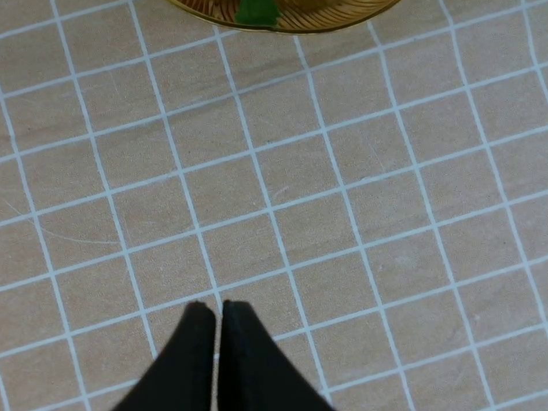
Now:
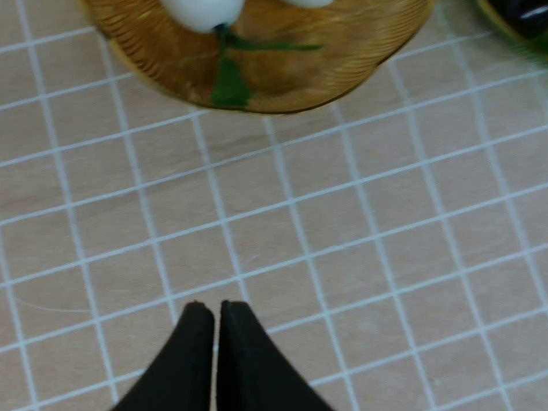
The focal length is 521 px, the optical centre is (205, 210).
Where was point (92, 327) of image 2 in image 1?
[121, 259]
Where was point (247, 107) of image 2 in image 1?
[275, 26]
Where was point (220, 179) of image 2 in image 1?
[250, 107]
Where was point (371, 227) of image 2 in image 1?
[410, 157]
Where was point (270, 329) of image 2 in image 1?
[301, 262]
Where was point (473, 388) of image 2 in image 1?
[512, 323]
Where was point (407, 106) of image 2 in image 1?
[450, 26]
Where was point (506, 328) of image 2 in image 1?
out of view
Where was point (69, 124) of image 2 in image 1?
[90, 48]
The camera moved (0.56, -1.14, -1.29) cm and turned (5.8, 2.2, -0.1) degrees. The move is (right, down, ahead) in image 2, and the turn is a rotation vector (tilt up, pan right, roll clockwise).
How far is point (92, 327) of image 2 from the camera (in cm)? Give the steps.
In image 1: (121, 259)
Lens distortion: small
Corrected for the turn = (121, 259) rotated by (-5.8, -2.2, 0.1) degrees = (99, 313)
Disparity in y = 313 - 327 = -14 px
Pixels from centre = 313 - 210 = 103 px
Depth = (focal length * move down - pixels from centre * move ahead) / disparity = (521 * (-1.14) - 103 * (-1.29)) / (-14) = (-593.94 - (-132.87)) / (-14) = -461.07 / (-14) = 32.9 cm
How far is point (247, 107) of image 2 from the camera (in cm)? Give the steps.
In image 1: (275, 26)
Lens distortion: small
Corrected for the turn = (275, 26) rotated by (-5.8, -2.2, 0.1) degrees = (253, 84)
Disparity in y = 84 - 107 = -23 px
Pixels from centre = 84 - 210 = -126 px
Depth = (focal length * move down - pixels from centre * move ahead) / disparity = (521 * (-1.14) - (-126) * (-1.29)) / (-23) = (-593.94 - 162.54) / (-23) = -756.48 / (-23) = 32.9 cm
